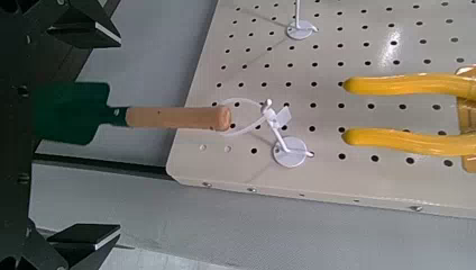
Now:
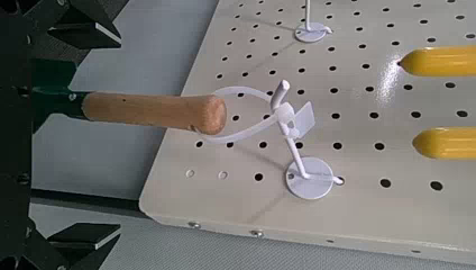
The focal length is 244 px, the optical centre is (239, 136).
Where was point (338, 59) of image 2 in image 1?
[320, 56]
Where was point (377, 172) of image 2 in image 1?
[337, 148]
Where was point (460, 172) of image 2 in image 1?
[392, 149]
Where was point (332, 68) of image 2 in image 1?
[314, 64]
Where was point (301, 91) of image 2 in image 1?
[288, 84]
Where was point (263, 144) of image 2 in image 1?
[258, 127]
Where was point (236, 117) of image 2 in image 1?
[237, 104]
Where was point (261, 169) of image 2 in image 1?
[255, 145]
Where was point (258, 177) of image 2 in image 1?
[254, 150]
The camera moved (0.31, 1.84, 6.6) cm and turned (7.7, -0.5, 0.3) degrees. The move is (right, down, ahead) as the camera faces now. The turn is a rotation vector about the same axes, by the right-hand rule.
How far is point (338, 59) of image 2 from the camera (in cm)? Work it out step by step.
Same point in image 1: (320, 56)
Lens distortion: small
Corrected for the turn = (320, 56) rotated by (-7.7, 0.5, -0.3) degrees = (319, 90)
Parallax in y = 90 - 59 = 31 px
Pixels from centre = 90 - 136 = -46 px
Depth = (focal length * move down - pixels from centre * move ahead) / parallax = (244 * 1.84 - (-46) * 6.6) / 31 = (448.96 - (-303.6)) / 31 = 752.56 / 31 = 24.3 cm
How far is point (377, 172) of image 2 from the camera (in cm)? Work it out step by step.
Same point in image 1: (337, 148)
Lens distortion: small
Corrected for the turn = (337, 148) rotated by (-7.7, 0.5, -0.3) degrees = (341, 181)
Parallax in x = 341 - 377 = -36 px
Pixels from centre = 341 - 239 = 102 px
Depth = (focal length * move right - pixels from centre * move ahead) / parallax = (244 * 0.31 - 102 * 6.6) / (-36) = (75.64 - 673.2) / (-36) = -597.56 / (-36) = 16.6 cm
